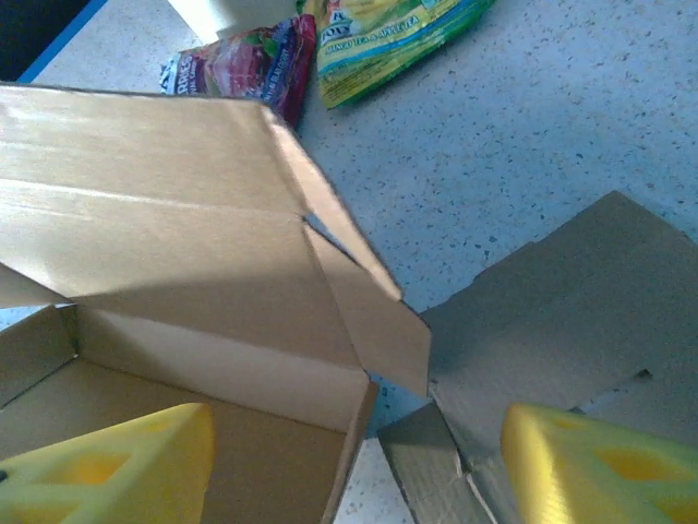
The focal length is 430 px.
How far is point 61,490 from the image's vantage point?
5.9 centimetres

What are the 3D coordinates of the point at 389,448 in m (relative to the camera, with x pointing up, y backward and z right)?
(-0.095, -0.223, 0.021)

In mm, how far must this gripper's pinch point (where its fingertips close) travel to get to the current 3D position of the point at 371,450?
149

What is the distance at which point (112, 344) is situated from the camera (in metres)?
0.269

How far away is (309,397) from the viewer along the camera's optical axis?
0.781ft

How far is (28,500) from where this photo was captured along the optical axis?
0.058 meters

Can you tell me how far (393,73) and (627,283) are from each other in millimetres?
204

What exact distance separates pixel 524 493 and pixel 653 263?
6.15 inches

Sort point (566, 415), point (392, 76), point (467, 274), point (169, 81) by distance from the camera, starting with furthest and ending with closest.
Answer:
point (169, 81), point (392, 76), point (467, 274), point (566, 415)

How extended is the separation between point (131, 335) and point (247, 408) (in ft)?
0.279

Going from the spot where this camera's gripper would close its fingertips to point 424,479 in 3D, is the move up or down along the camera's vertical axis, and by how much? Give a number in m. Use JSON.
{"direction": "down", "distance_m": 0.071}

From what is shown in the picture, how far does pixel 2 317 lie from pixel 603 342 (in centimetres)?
47.5

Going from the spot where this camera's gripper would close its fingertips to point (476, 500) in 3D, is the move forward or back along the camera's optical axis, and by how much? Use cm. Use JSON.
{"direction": "forward", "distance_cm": 10.6}

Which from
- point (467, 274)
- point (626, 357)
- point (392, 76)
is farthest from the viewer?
point (392, 76)

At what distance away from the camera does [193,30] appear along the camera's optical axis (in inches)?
16.53

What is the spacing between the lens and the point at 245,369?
24.6cm

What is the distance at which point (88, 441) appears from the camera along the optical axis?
73mm

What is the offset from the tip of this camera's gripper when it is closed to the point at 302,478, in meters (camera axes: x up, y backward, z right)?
(-0.072, -0.121, -0.026)

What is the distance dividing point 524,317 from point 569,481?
152 millimetres

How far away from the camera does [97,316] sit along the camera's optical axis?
262 millimetres

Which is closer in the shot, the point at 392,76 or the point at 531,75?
the point at 531,75

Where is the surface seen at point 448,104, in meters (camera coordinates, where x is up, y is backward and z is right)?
(0.111, -0.291, 0.067)

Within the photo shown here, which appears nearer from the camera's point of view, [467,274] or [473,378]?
[473,378]

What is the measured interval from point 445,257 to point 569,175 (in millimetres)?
84

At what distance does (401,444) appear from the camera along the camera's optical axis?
0.221 metres

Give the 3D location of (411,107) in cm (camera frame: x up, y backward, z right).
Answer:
(11.2, -30.1, 4.3)

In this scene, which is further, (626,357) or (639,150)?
(639,150)
